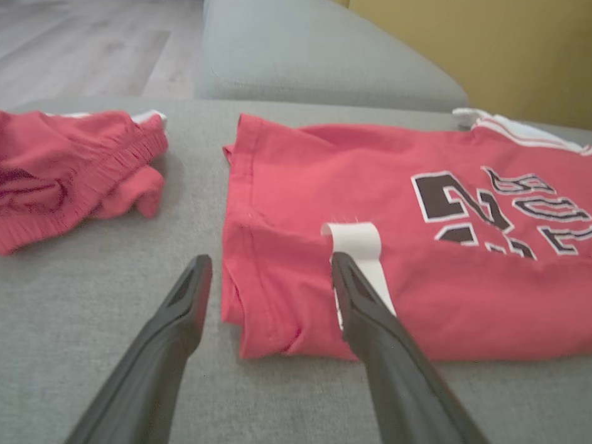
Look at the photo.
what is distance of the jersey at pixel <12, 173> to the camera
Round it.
15 centimetres
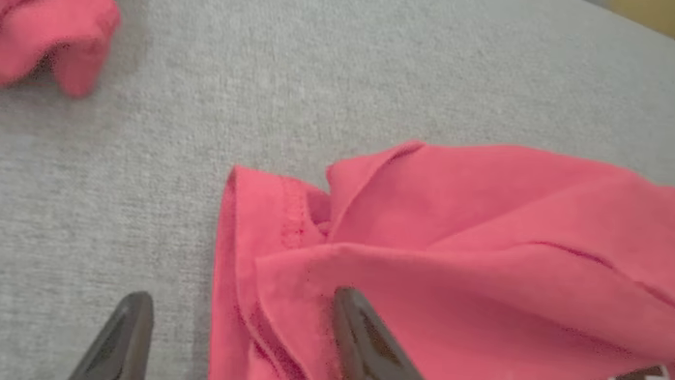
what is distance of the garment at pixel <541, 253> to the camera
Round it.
12 centimetres
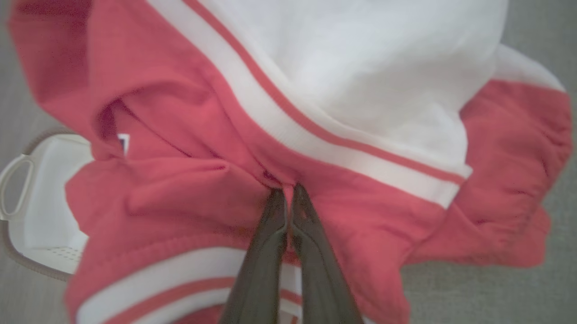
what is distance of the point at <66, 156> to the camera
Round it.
39 centimetres
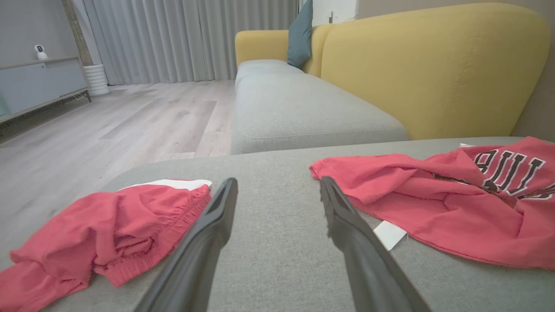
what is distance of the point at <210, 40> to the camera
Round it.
325 centimetres
